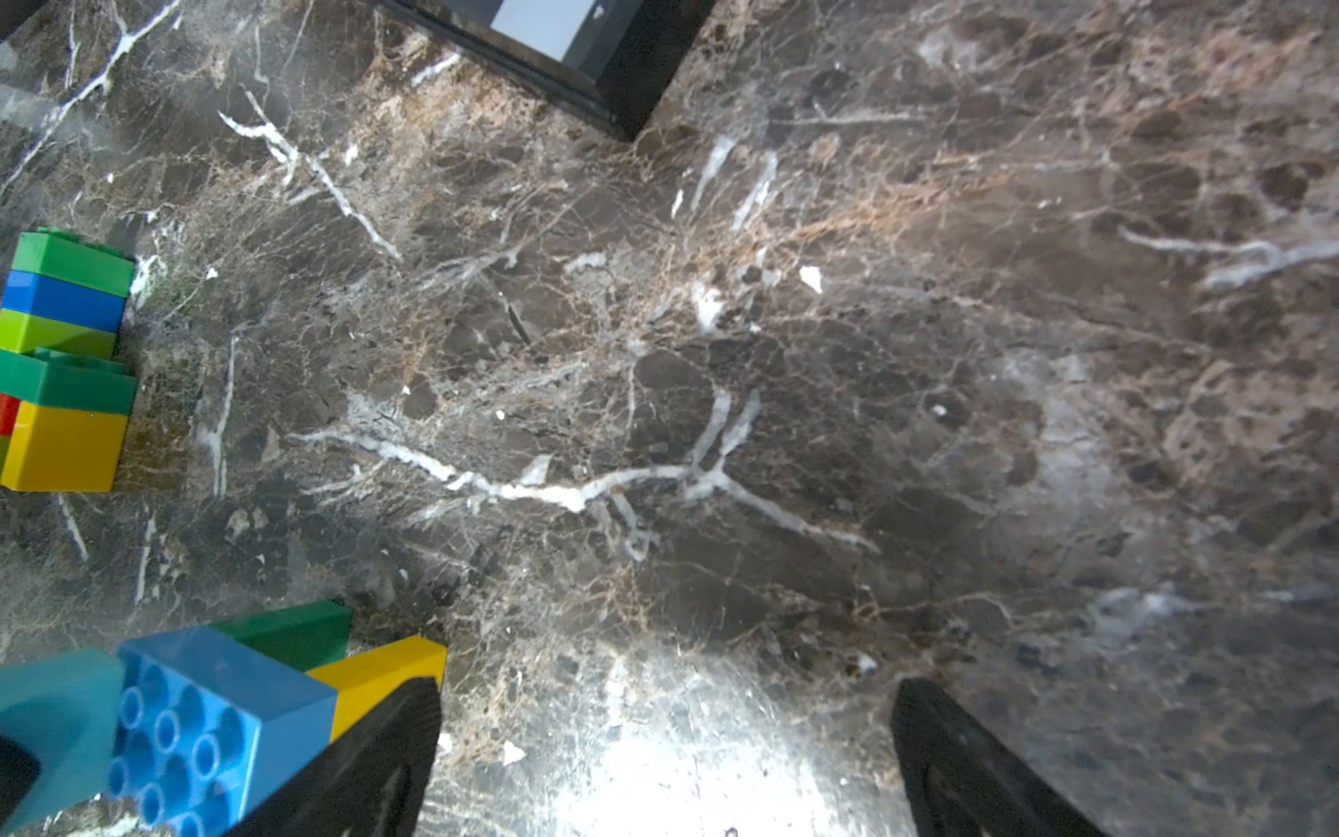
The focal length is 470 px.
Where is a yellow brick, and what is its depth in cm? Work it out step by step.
Location: (369, 675)
Edges: (336, 700), (446, 661)
Span in the image = sqrt((446 - 336)^2 + (700 - 661)^2) = 117 px
Actual span ≈ 3.5 cm
Depth = focal length * actual span / span in the image = 470 * 3.5 / 117 = 14.1 cm
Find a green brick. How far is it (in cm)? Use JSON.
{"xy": [300, 635], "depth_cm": 16.5}
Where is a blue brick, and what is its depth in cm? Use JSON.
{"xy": [225, 719], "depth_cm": 11.3}
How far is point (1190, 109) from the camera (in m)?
0.109
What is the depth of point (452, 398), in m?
0.175
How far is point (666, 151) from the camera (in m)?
0.155
